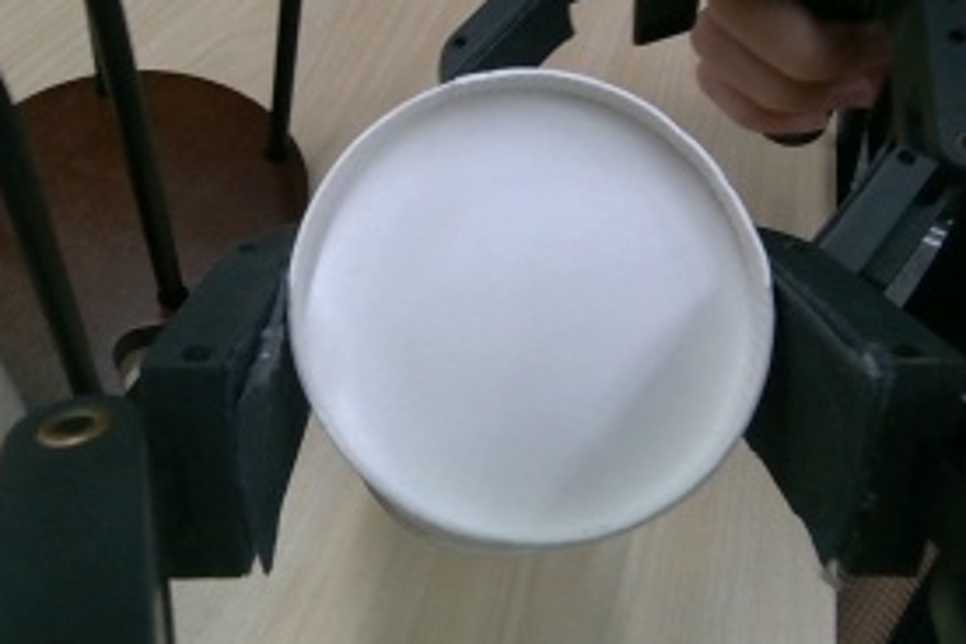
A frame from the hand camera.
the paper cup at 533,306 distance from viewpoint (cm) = 8.2
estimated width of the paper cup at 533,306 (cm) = 5.0
